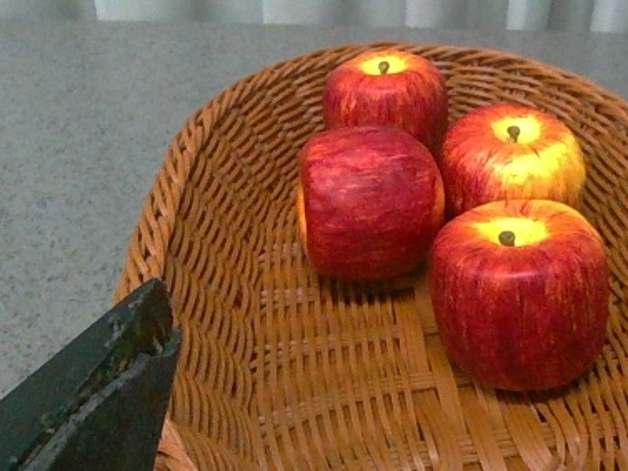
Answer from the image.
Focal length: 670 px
how far is the red apple at (517, 265) in front of gripper along the direction its pointing
Answer:
about 10.2 centimetres
In the wrist view, how should the gripper be shifted to sit in line with the apple basket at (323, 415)?
Answer:
left by 2.9 centimetres, down by 13.9 centimetres
how far in front of the tool tip is the apple basket, along the approach
Answer:
about 8.5 centimetres
What side-to-side motion aligns the claw with the red apple at (517, 265)?
Answer:
right by 4.0 centimetres
